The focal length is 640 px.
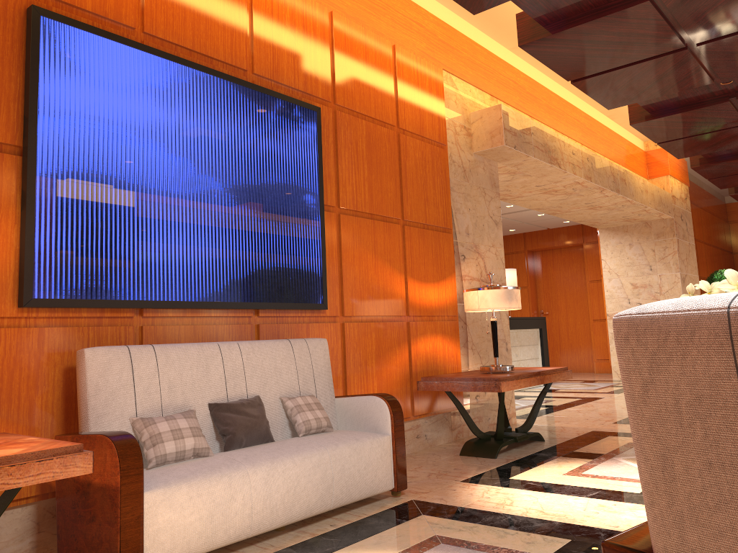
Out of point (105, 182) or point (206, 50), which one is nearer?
point (105, 182)

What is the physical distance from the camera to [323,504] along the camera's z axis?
10.5 ft

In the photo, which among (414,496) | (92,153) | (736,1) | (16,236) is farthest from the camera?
(736,1)

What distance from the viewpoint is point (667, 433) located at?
957 mm

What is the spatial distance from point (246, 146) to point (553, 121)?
5309mm

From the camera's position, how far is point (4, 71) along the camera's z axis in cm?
298

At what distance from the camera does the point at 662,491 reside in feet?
3.19

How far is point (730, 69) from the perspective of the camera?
602cm

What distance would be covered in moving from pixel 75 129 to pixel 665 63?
16.5 feet

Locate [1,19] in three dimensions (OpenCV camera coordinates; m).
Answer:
(-1.73, -1.09, 3.00)

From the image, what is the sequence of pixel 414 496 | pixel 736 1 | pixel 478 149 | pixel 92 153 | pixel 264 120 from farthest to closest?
pixel 478 149 → pixel 736 1 → pixel 264 120 → pixel 414 496 → pixel 92 153

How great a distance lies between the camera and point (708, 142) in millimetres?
8409

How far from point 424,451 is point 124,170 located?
3.23 meters

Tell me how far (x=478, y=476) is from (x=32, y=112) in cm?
333

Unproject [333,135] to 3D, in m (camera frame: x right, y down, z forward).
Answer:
(-0.27, -0.87, 4.79)

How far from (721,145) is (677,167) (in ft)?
9.84

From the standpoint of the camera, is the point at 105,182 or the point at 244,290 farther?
the point at 244,290

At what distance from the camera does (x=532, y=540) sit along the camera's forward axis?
2.84 meters

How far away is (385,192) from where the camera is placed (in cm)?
517

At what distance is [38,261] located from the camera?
2.95 m

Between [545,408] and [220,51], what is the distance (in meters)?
5.64

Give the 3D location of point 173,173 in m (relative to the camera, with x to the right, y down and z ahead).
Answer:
(-1.09, -0.43, 3.57)
